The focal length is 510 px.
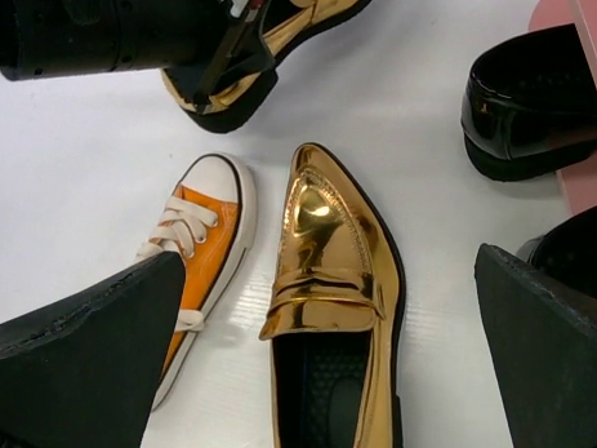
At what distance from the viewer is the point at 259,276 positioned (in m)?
0.474

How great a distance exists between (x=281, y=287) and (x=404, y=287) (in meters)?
0.105

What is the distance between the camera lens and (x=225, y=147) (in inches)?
20.96

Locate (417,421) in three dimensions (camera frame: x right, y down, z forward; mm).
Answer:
(91, 150, 390)

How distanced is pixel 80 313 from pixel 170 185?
0.454m

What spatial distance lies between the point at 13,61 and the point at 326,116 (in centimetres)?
30.0

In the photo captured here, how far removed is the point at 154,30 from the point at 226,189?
20.0 centimetres

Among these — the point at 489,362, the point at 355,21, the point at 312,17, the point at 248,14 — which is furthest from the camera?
the point at 355,21

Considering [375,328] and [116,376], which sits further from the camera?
[375,328]

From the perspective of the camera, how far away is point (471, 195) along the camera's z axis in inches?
16.76

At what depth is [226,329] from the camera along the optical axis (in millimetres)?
469

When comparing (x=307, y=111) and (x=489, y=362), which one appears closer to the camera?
(x=489, y=362)

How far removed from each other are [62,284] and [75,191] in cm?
10.4

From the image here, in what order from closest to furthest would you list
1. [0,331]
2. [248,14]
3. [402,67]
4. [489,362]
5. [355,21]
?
[0,331] < [248,14] < [489,362] < [402,67] < [355,21]

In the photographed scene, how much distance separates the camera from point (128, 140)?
0.582m

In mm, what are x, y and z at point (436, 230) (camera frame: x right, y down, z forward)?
(118, 5, 428)

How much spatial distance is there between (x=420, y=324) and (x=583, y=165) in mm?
180

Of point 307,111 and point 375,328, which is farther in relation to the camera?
point 307,111

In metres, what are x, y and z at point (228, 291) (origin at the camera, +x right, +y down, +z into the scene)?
(-0.063, 0.061, 0.479)

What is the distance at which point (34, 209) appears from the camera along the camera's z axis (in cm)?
59.7

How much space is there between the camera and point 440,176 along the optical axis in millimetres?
441

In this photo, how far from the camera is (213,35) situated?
1.017 feet

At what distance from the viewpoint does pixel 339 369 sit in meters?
0.394
